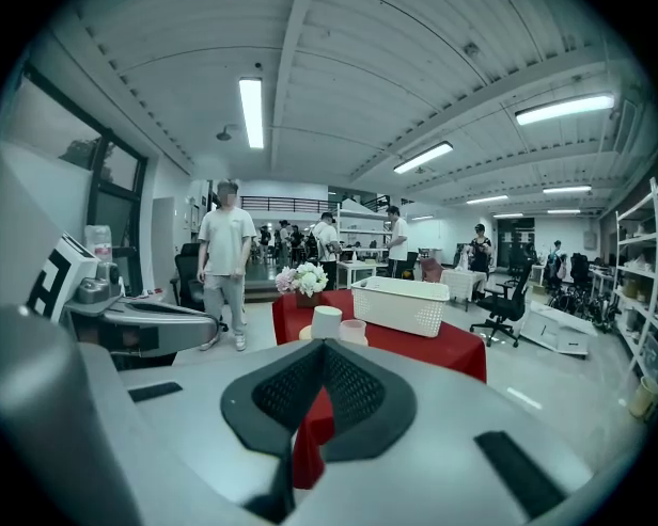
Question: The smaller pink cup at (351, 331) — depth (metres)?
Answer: 0.389 metres or so.

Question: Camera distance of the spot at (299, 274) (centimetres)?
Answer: Close to 71.0 centimetres.

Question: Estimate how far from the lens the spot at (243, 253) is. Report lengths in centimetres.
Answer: The camera is 144.3 centimetres from the spot at (243, 253).

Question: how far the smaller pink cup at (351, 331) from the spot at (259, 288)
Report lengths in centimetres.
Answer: approx 318.7 centimetres

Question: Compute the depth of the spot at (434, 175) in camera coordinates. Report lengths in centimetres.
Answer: Roughly 317.1 centimetres.

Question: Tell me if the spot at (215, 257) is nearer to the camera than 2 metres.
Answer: yes

